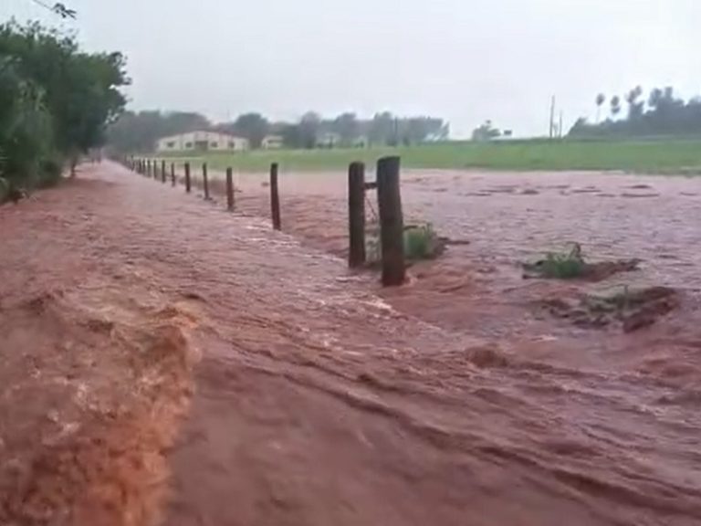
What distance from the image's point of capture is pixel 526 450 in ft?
16.8

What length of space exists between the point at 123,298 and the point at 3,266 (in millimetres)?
4001

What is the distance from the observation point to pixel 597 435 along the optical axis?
5387 mm

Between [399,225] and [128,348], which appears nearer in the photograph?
[128,348]

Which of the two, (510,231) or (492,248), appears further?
(510,231)

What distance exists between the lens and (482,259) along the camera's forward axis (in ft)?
43.1

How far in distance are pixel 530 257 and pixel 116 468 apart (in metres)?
9.15

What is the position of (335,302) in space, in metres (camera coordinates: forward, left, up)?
(9.67, 0.15, -0.39)

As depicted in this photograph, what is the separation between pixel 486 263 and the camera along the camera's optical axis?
41.8 feet

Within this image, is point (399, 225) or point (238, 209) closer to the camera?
point (399, 225)

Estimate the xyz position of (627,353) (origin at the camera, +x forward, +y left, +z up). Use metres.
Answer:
(7.36, -2.08, -0.68)

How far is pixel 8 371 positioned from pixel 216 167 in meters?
65.5

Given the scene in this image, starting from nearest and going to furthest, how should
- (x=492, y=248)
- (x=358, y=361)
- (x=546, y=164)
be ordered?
(x=358, y=361)
(x=492, y=248)
(x=546, y=164)

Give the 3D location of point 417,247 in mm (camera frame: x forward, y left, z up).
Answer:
(13391, -917, 206)

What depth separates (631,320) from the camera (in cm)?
830

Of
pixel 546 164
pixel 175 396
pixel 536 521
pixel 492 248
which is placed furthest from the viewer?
pixel 546 164

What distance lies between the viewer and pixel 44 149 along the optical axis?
2964 cm

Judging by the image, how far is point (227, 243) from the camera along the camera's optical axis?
52.6 ft

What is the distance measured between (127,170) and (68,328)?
73.1m

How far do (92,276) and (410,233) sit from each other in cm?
473

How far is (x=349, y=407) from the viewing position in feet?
18.9

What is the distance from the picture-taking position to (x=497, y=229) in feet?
59.6

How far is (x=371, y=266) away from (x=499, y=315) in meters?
3.38
